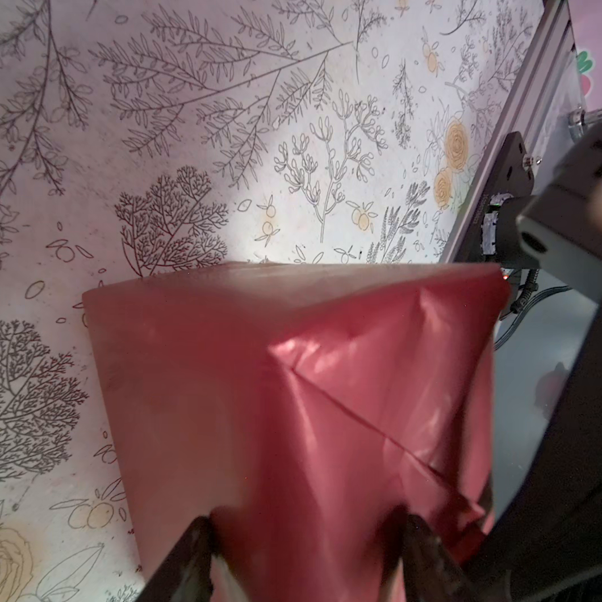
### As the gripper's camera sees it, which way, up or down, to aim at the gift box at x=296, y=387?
up

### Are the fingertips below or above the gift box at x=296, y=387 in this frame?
below

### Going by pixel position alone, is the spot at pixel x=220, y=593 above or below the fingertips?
below

